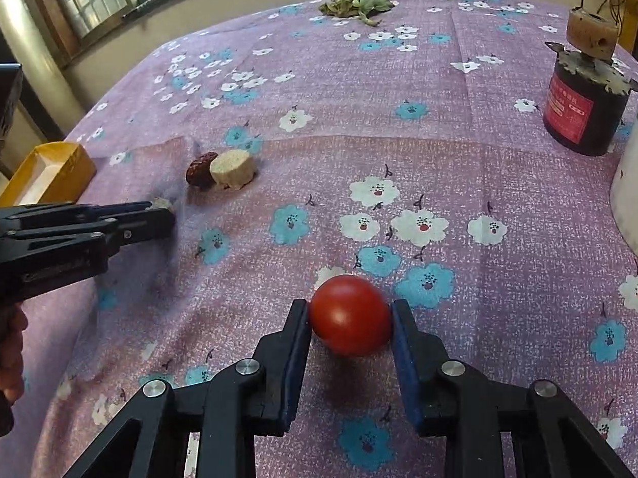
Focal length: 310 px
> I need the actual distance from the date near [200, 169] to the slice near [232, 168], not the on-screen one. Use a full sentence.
The vector from the date to the slice has a length of 1.1 inches.
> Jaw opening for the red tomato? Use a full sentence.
To fit around the red tomato, the fingers should spread 1.3 inches.
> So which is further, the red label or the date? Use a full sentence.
Of the red label and the date, the one with the larger depth is the date.
